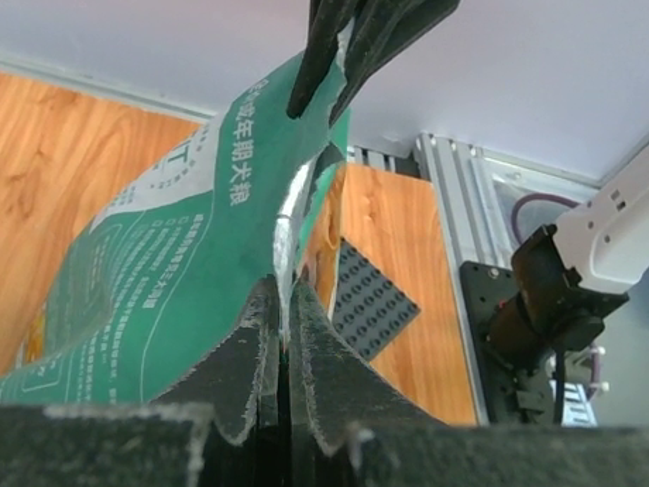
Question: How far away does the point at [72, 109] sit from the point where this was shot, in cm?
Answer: The point at [72, 109] sits about 61.3 cm away.

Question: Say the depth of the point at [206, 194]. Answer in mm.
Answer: Depth: 210 mm.

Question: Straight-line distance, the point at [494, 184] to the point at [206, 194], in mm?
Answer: The distance is about 645 mm.

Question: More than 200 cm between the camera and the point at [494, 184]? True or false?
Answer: False

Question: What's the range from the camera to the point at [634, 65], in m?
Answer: It's about 0.743 m away.

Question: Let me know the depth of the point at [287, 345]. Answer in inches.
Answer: It's 4.1 in away.

